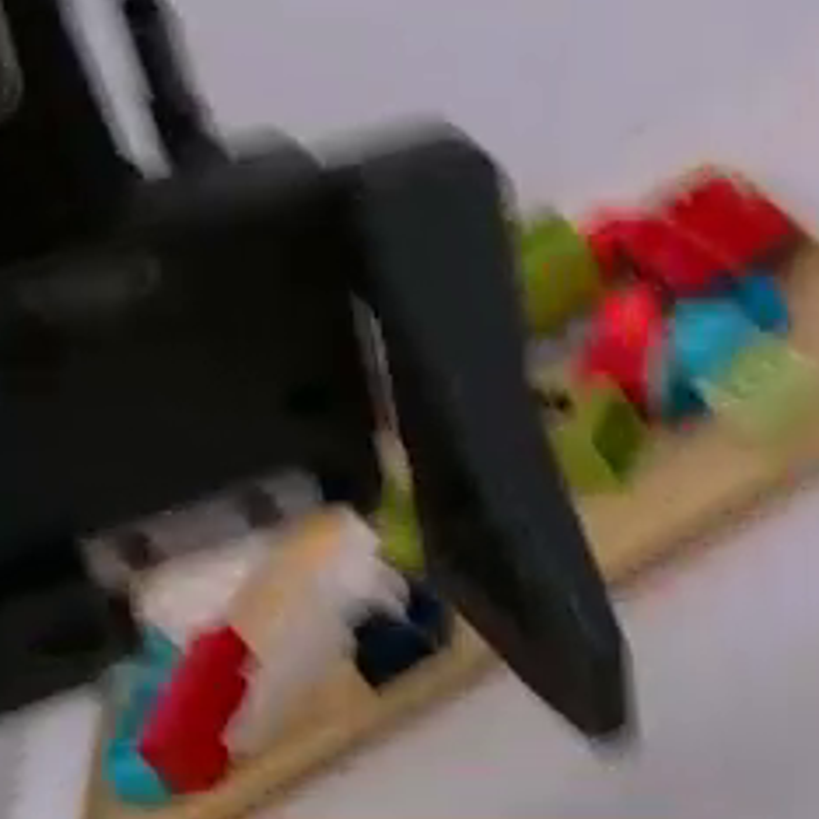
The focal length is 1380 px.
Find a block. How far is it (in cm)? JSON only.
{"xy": [768, 390], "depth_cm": 49.0}
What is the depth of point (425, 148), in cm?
18.2
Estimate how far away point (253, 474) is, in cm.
20.1
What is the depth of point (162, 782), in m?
0.521
